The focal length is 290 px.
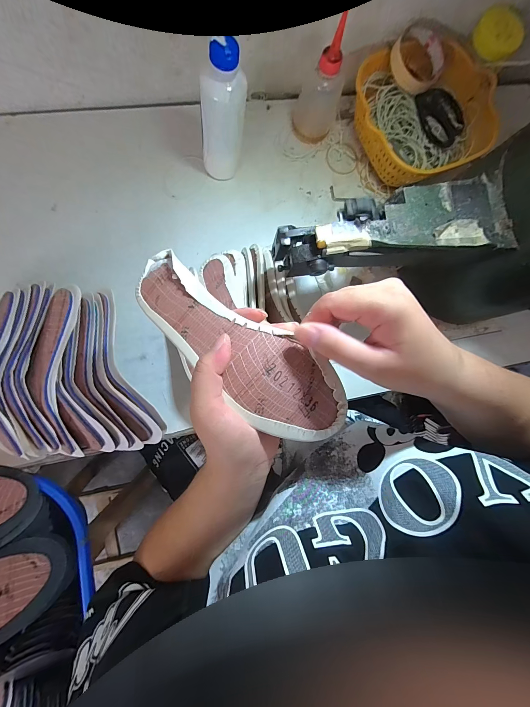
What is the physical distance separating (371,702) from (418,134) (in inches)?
24.89

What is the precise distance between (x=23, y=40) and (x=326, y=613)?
2.150 feet

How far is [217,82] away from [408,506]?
459 millimetres

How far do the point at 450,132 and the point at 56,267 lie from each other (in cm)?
63.7

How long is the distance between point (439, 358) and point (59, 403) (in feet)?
1.330

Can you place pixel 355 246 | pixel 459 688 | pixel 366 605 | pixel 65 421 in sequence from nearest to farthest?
pixel 459 688 → pixel 366 605 → pixel 355 246 → pixel 65 421

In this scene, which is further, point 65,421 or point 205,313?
point 65,421

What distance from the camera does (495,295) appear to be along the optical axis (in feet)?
1.454

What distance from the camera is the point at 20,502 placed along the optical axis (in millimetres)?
386

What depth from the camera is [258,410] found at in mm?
216

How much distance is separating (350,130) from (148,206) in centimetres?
36.2

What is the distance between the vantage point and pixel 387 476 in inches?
8.93

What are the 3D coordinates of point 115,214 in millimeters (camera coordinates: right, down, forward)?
(-227, -212, 435)

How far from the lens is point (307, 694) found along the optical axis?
0.510 feet

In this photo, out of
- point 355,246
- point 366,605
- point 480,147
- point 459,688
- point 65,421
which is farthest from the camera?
point 480,147

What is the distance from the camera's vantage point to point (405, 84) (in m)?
0.428

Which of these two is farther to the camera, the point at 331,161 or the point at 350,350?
the point at 331,161

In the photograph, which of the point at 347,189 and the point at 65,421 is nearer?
the point at 65,421

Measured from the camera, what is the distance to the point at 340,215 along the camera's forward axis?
0.952 feet

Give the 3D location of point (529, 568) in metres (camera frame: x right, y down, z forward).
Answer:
(0.142, 0.116, 0.155)

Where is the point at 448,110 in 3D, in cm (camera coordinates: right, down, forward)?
(29.3, -38.8, 45.8)

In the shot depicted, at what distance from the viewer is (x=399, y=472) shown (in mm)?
223

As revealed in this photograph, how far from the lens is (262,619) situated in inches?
6.85
